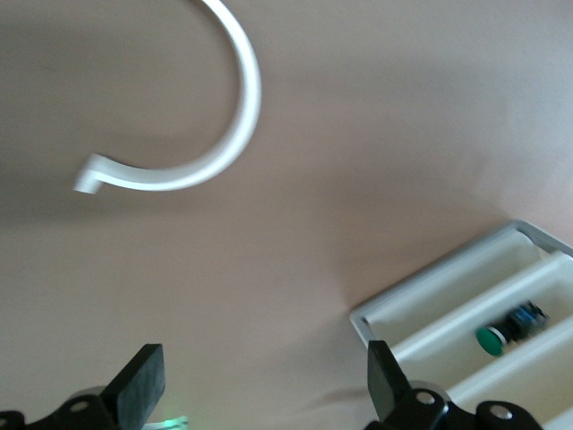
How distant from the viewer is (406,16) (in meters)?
0.30

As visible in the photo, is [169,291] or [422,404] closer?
[422,404]

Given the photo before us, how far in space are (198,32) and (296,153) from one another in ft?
0.43

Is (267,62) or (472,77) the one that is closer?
(267,62)

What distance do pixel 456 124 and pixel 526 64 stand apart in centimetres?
9.1

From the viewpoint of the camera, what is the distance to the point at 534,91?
0.38 meters

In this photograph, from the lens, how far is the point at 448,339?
1.427 ft

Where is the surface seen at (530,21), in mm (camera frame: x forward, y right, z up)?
(334, 234, 192)

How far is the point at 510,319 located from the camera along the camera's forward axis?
17.44 inches

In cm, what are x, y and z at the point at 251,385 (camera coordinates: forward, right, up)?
(51.0, -5.6, -24.6)

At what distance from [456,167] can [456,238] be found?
0.384 ft

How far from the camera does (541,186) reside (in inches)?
18.51

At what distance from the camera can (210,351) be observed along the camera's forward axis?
0.45m

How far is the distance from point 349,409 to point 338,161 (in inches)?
20.12

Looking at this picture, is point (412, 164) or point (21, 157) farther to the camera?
point (412, 164)

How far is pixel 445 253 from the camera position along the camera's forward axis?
19.06 inches

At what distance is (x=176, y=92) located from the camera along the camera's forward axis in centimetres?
27.4
